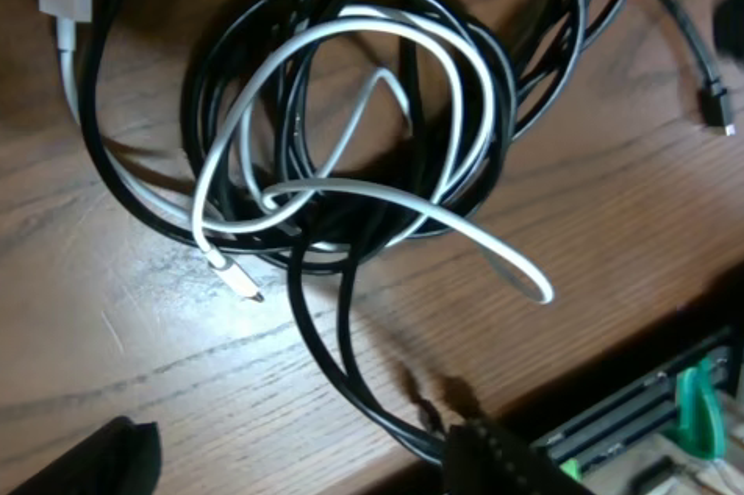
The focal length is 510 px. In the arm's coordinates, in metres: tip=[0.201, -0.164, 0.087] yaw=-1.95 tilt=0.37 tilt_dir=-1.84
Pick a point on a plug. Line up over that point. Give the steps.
Plug: pixel (713, 96)
Going straight down, the gripper lands at: (206, 265)
Gap right in the picture ≈ 0.234 m
Gap up in the picture ≈ 0.050 m
Picture right, in the arm's axes = (cos(yaw), sin(yaw)) = (cos(-1.95), sin(-1.95)) = (-0.370, -0.929)
Picture up, in the arm's axes = (-sin(yaw), cos(yaw)) = (0.929, -0.370)
Move = gap right × picture right + gap up × picture up = 0.234 × (-0.370, -0.929) + 0.050 × (0.929, -0.370) = (-0.040, -0.236) m
Goal = tip + move = (0.201, -0.164) + (-0.040, -0.236) = (0.161, -0.400) m
Distance to move = √((-0.040)² + (-0.236)²) = 0.239 m
Lined up before the move (within 0.02 m)? 0.239 ≥ 0.02, so no
